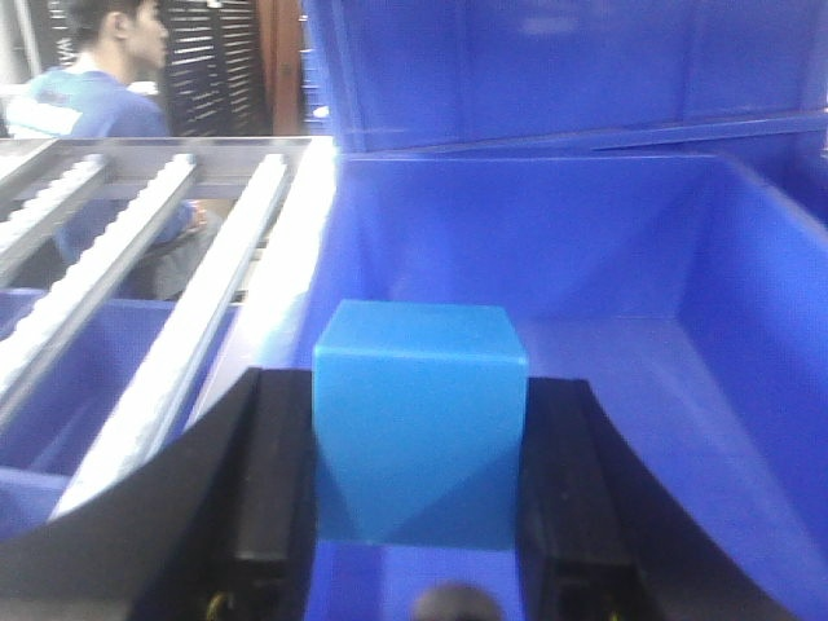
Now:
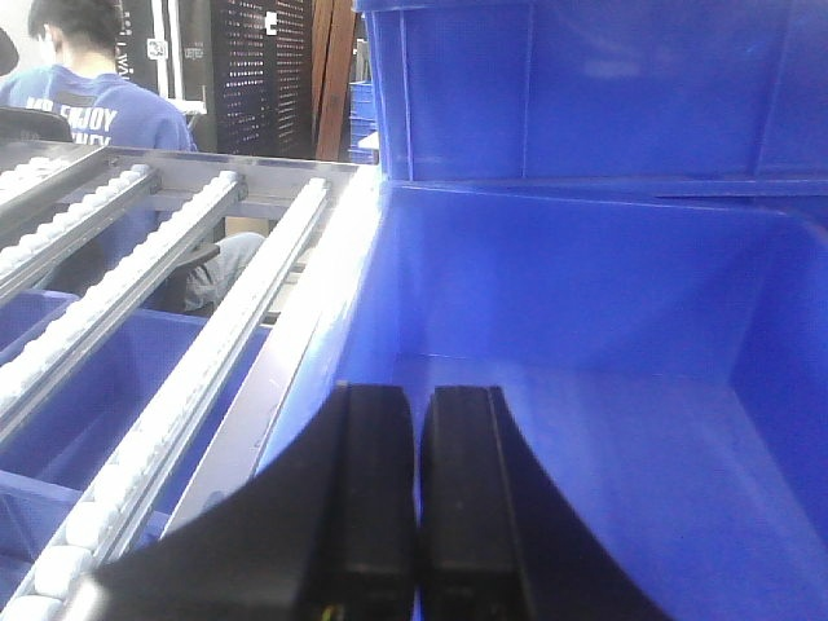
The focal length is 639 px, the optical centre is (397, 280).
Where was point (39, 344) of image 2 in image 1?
[13, 342]
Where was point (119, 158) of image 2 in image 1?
[72, 149]
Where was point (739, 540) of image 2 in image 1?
[687, 460]
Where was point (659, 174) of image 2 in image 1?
[597, 127]
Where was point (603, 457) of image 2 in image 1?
hidden
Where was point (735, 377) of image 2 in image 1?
[681, 312]
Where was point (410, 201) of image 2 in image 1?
[362, 172]
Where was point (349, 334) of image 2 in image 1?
[309, 306]
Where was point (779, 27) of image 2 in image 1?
out of view
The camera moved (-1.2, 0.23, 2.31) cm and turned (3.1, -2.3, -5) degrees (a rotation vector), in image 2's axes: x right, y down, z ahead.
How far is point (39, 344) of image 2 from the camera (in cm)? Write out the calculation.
Match in image 1: (13, 342)
Lens distortion: small
Without the rotation = (13, 342) rotated by (-3.1, 2.3, 5) degrees = (40, 343)
Disparity in x = 40 − 39 = 1 px, too small to triangulate
Depth ≈ 61.1 cm
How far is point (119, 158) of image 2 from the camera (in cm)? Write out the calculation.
Match in image 1: (72, 149)
Lens distortion: small
Without the rotation = (72, 149) rotated by (-3.1, 2.3, 5) degrees = (118, 161)
Disparity in y = 161 − 158 = 3 px, too small to triangulate
Depth ≈ 105.6 cm
